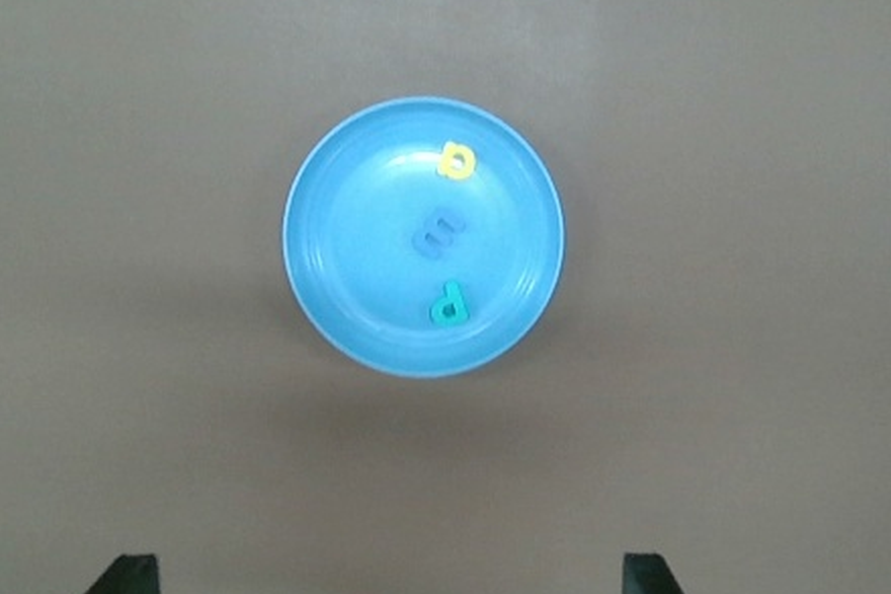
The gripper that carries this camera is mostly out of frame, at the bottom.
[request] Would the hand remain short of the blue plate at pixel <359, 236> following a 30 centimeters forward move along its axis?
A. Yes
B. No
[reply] A.
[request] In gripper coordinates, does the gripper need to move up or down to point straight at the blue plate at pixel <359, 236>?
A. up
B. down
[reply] A.
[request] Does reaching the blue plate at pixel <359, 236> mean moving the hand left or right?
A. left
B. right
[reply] A.
